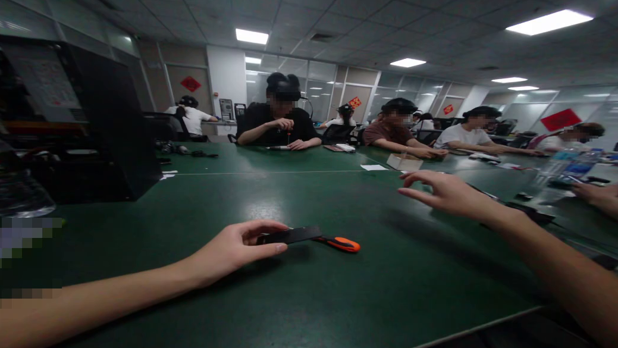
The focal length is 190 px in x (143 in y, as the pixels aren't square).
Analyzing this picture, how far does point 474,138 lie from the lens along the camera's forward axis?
83.00 inches

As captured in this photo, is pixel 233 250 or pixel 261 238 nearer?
pixel 233 250

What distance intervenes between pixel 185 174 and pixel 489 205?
29.70 inches

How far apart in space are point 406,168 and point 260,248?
0.805m

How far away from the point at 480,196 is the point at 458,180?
1.62 inches

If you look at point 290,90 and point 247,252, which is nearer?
point 247,252

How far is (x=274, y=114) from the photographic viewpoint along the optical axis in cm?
111.0

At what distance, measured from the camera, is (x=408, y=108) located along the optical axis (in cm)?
143.3

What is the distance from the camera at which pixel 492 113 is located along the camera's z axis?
171.1 centimetres

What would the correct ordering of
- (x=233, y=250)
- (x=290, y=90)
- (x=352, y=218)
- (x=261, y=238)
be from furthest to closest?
1. (x=290, y=90)
2. (x=352, y=218)
3. (x=261, y=238)
4. (x=233, y=250)

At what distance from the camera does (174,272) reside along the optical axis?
0.627 feet

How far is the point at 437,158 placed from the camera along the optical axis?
122.7 centimetres

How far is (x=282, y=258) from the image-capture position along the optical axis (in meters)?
0.278

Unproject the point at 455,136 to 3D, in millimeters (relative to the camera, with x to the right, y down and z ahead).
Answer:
(1525, -510, 2055)

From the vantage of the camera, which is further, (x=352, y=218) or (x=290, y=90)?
(x=290, y=90)

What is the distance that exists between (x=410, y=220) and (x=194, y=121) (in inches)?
106.99

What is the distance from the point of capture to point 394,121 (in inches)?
55.14

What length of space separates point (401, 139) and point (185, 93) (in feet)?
17.646

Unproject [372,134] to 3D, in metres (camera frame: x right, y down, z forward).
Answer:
(0.496, -0.414, 1.517)

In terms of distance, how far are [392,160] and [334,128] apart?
2223 millimetres

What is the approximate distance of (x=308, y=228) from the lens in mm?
297

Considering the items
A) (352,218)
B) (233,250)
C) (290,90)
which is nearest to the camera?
(233,250)

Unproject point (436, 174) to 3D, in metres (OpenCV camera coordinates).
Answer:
(0.223, 0.002, 0.340)
